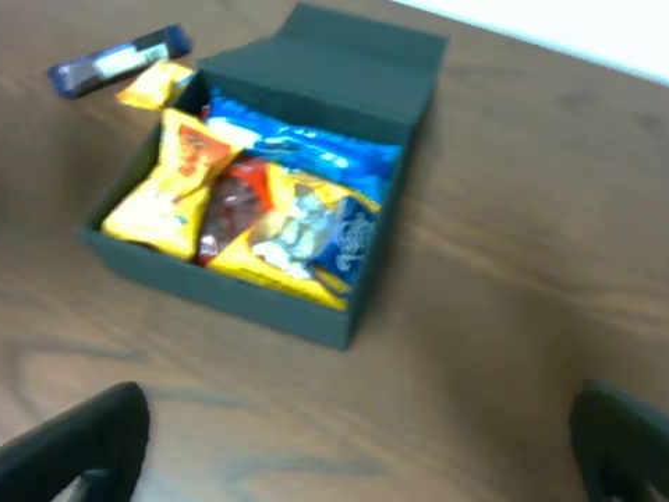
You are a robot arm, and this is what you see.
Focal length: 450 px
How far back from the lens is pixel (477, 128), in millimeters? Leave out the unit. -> 479
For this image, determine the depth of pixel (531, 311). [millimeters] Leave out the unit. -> 375
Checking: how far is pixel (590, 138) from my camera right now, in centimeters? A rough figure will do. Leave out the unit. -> 48
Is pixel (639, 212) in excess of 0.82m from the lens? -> No.
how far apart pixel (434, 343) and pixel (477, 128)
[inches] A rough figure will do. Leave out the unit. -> 10
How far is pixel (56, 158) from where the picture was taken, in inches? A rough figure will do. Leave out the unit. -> 18
